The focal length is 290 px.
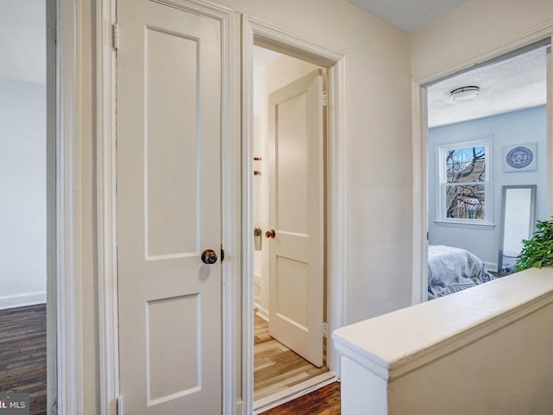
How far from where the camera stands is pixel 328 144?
202cm

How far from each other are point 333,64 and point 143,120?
1.32 m

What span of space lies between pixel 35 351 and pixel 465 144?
6.62 m

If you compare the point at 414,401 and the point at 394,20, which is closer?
the point at 414,401

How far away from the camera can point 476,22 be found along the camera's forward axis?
77.7 inches

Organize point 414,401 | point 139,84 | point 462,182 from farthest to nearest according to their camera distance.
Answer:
point 462,182 > point 139,84 > point 414,401

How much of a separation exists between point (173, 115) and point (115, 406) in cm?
133

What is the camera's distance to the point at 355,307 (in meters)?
2.05

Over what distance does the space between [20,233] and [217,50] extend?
11.4 ft

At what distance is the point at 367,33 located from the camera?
2.09 m

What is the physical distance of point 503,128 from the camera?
4790 mm

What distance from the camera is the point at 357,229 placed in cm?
205

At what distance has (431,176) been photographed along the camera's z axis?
5784 mm

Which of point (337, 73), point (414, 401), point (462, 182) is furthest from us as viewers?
point (462, 182)

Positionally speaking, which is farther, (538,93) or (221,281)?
(538,93)

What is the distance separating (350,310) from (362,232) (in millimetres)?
556

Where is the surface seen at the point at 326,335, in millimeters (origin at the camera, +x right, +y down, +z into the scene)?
(366, 927, 2096)

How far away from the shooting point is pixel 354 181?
2.03 m

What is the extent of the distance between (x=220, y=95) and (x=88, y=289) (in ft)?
3.57

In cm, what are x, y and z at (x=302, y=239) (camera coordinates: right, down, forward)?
(20, 24, 221)

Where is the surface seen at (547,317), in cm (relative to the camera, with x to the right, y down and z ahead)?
(104, 42, 112)

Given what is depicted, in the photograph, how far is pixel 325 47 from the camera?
1.87 m

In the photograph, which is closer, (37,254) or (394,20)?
(394,20)
